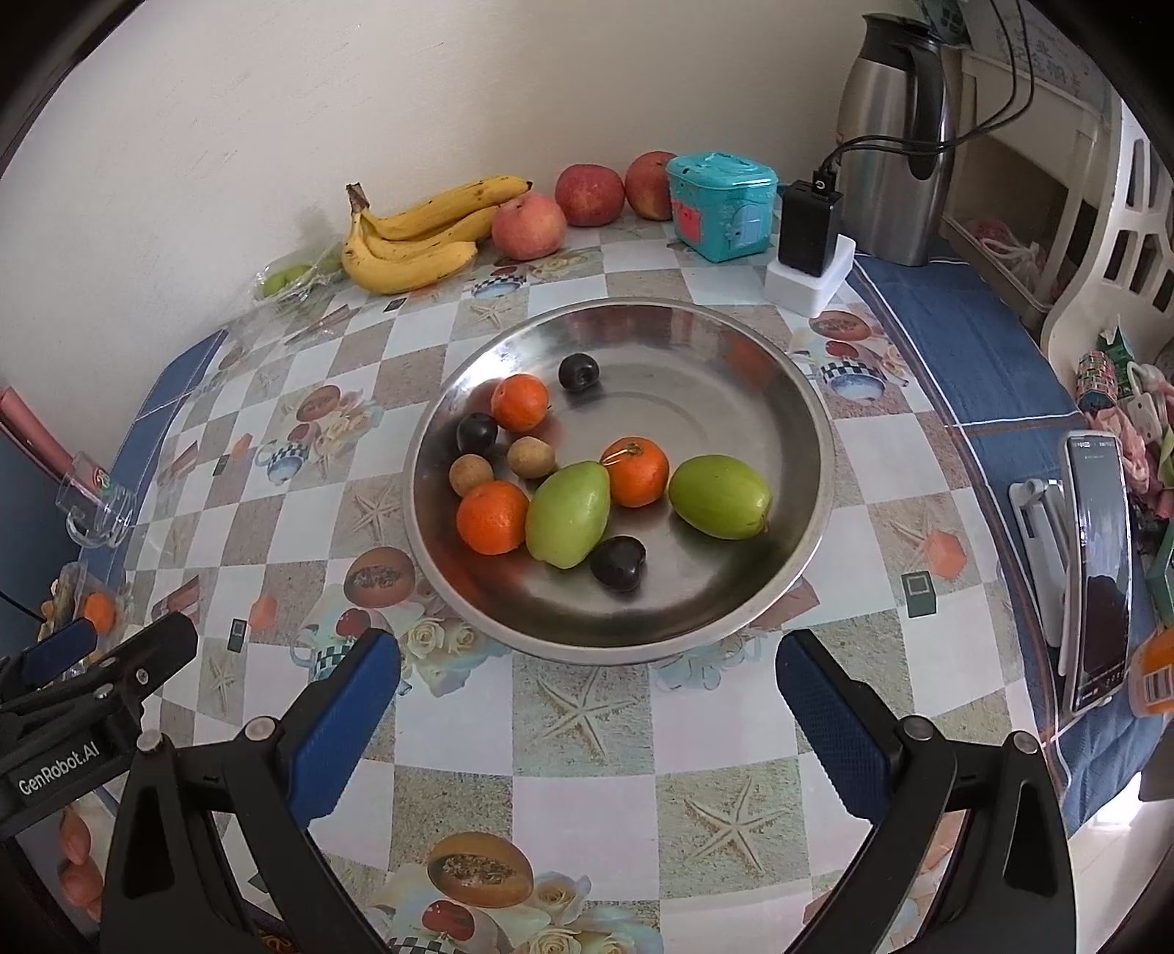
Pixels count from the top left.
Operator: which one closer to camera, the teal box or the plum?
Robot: The plum
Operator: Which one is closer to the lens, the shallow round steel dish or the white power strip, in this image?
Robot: The shallow round steel dish
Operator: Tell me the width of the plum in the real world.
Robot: 2.7 cm
